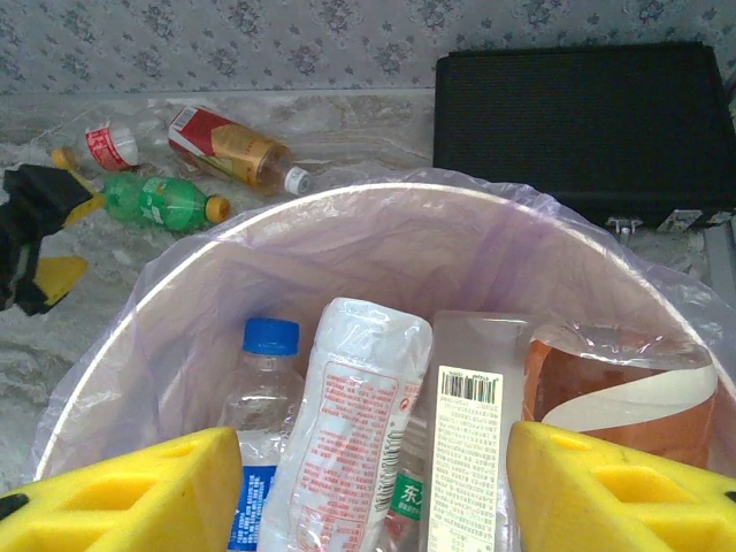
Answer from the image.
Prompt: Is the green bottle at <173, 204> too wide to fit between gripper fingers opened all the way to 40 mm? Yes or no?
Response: Yes

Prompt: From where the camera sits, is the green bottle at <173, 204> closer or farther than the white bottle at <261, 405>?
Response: farther

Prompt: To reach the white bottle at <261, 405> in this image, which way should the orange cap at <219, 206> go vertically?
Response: down

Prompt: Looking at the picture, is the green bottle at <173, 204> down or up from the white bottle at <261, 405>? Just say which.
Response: up

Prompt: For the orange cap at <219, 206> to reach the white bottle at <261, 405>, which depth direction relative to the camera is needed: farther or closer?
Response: closer

